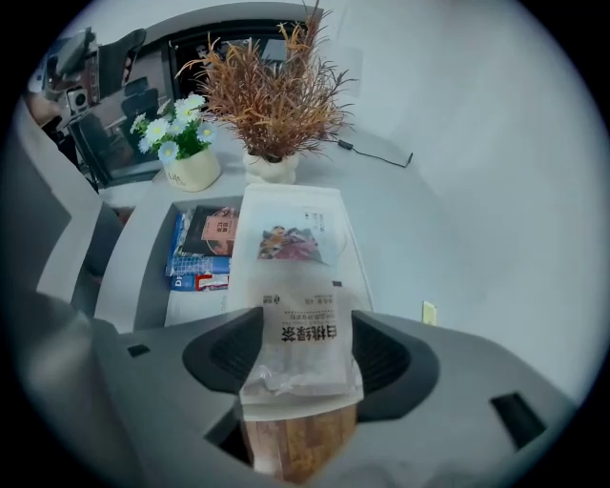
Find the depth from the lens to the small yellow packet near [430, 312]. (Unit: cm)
Around 19.4 cm.

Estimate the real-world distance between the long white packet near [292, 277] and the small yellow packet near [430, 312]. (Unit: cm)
Close to 25.9 cm.

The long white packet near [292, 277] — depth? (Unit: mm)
The long white packet near [292, 277] sits about 127 mm away.

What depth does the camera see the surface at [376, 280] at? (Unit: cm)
I'd estimate 21.5 cm.

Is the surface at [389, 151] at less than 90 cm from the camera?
yes

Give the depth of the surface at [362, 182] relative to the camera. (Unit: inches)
14.7 in.

